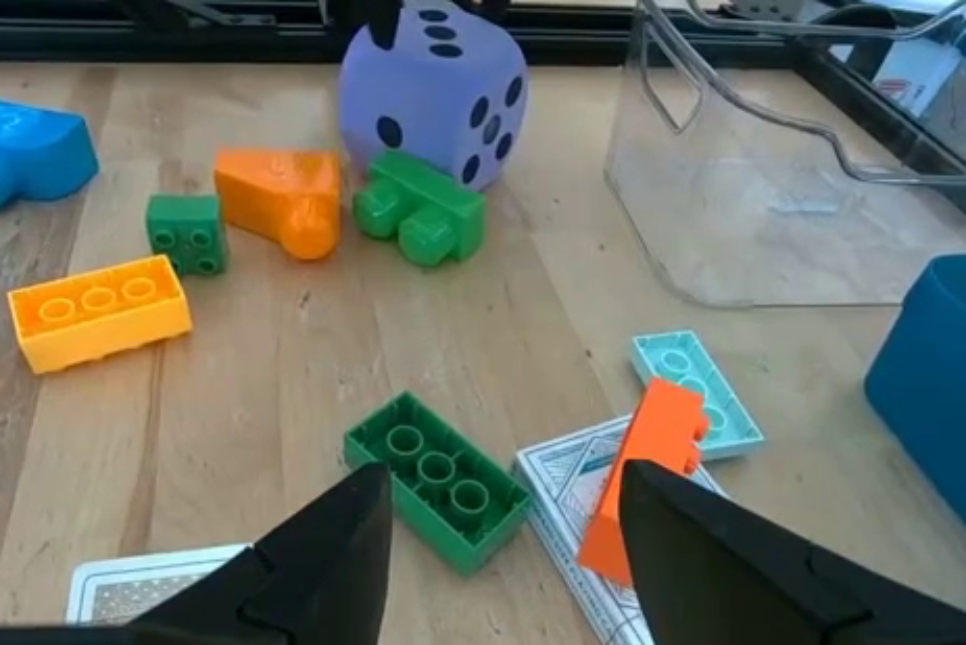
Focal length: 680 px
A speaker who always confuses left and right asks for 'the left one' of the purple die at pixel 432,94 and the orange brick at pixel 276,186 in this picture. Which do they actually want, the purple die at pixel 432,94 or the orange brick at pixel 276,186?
the purple die

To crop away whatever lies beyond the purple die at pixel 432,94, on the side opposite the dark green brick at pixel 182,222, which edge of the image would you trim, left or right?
right

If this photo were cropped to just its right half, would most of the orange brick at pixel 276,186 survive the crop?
no

